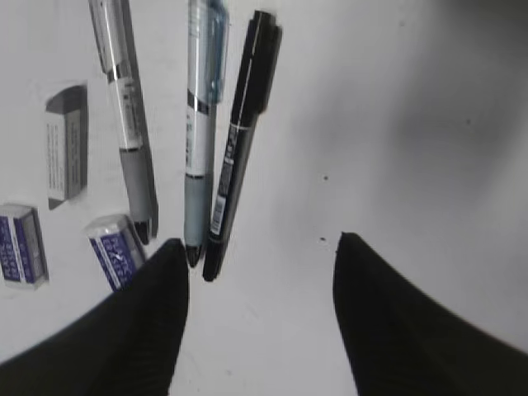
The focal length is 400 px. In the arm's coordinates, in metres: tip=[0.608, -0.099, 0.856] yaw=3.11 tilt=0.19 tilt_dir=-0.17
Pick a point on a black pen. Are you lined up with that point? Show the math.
Black pen: pixel (243, 133)
Going straight down, the gripper lands at: (290, 169)
Error right in the picture ≈ -0.022 m
Error up in the picture ≈ 0.019 m
Picture right, in the arm's axes = (cos(yaw), sin(yaw)) = (cos(3.11), sin(3.11)) = (-1.000, 0.032)
Picture up, in the arm's axes = (-sin(yaw), cos(yaw)) = (-0.032, -1.000)
Move = error right × picture right + error up × picture up = -0.022 × (-1.000, 0.032) + 0.019 × (-0.032, -1.000) = (0.021, -0.020) m
Goal = tip + move = (0.608, -0.099) + (0.021, -0.020) = (0.629, -0.119) m
Distance to move = √(0.021² + (-0.020)²) = 0.029 m
Lined up (within 0.02 m)? 0.029 ≥ 0.02, so no
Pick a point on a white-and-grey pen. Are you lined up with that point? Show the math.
White-and-grey pen: pixel (128, 115)
Going straight down, the gripper lands at: (290, 169)
Error right in the picture ≈ -0.076 m
Error up in the picture ≈ 0.025 m
Picture right, in the arm's axes = (cos(yaw), sin(yaw)) = (cos(3.11), sin(3.11)) = (-1.000, 0.032)
Picture up, in the arm's axes = (-sin(yaw), cos(yaw)) = (-0.032, -1.000)
Move = error right × picture right + error up × picture up = -0.076 × (-1.000, 0.032) + 0.025 × (-0.032, -1.000) = (0.075, -0.027) m
Goal = tip + move = (0.608, -0.099) + (0.075, -0.027) = (0.683, -0.126) m
Distance to move = √(0.075² + (-0.027)²) = 0.080 m
Lined up (within 0.02 m)? 0.080 ≥ 0.02, so no
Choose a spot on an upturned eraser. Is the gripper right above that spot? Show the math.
Upturned eraser: pixel (68, 144)
Going straight down, the gripper lands at: (290, 169)
Error right in the picture ≈ -0.105 m
Error up in the picture ≈ 0.011 m
Picture right, in the arm's axes = (cos(yaw), sin(yaw)) = (cos(3.11), sin(3.11)) = (-1.000, 0.032)
Picture up, in the arm's axes = (-sin(yaw), cos(yaw)) = (-0.032, -1.000)
Move = error right × picture right + error up × picture up = -0.105 × (-1.000, 0.032) + 0.011 × (-0.032, -1.000) = (0.105, -0.014) m
Goal = tip + move = (0.608, -0.099) + (0.105, -0.014) = (0.713, -0.113) m
Distance to move = √(0.105² + (-0.014)²) = 0.106 m
Lined up (within 0.02 m)? 0.106 ≥ 0.02, so no
